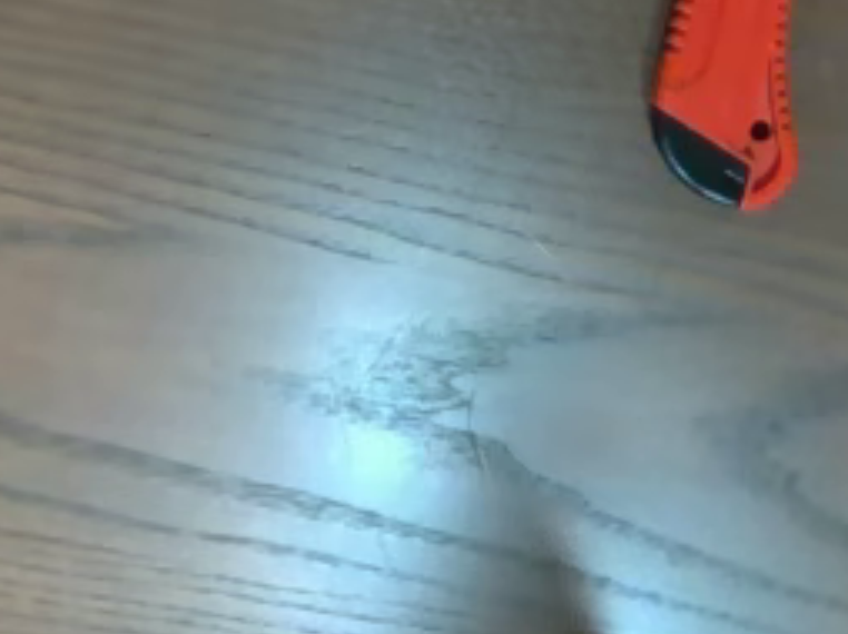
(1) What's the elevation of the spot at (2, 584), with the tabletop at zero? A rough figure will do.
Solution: About 0 mm.
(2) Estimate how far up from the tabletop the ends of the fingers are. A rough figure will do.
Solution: About 190 mm.
